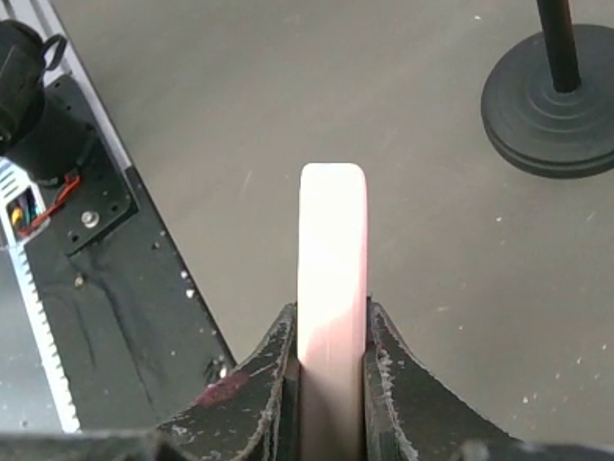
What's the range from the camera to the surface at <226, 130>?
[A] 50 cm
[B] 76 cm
[A]

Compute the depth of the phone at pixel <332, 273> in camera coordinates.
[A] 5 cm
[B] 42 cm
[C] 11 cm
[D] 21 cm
[C]

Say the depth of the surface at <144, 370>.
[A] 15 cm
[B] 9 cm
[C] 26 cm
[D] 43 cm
[D]

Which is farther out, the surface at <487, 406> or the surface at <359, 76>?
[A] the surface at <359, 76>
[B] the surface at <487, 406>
[A]

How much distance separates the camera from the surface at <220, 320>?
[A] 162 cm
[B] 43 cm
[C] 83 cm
[B]

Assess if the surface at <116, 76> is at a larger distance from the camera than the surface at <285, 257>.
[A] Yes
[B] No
[A]

